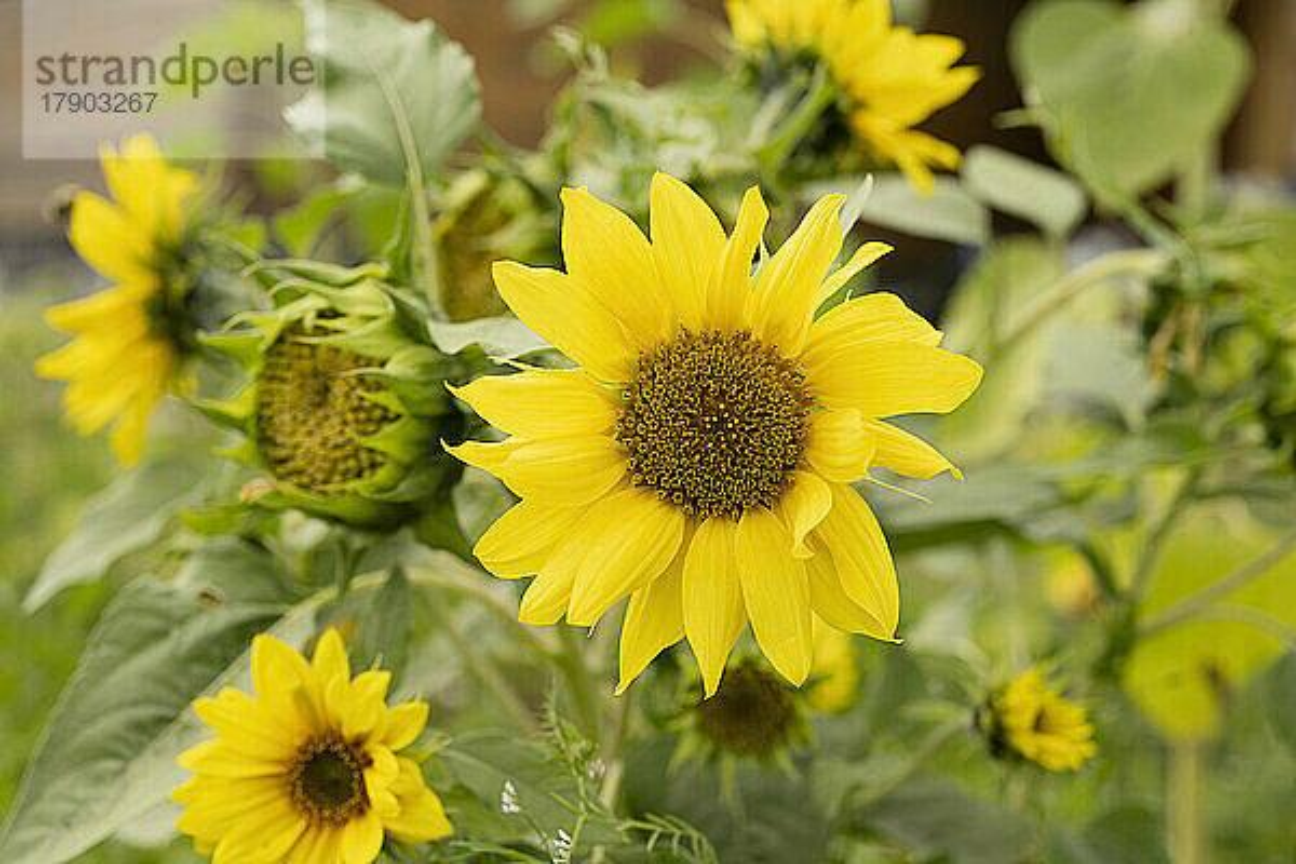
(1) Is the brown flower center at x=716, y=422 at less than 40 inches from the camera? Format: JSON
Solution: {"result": true}
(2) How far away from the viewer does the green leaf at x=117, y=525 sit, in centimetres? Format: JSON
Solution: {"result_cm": 65.9}
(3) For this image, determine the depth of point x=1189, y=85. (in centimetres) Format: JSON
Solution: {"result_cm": 82.6}
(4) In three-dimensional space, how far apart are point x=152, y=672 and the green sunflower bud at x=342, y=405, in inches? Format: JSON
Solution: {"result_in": 3.8}
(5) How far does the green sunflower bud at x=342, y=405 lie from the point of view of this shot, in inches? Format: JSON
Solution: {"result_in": 20.4}
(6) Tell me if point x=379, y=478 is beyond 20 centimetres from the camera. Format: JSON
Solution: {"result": true}
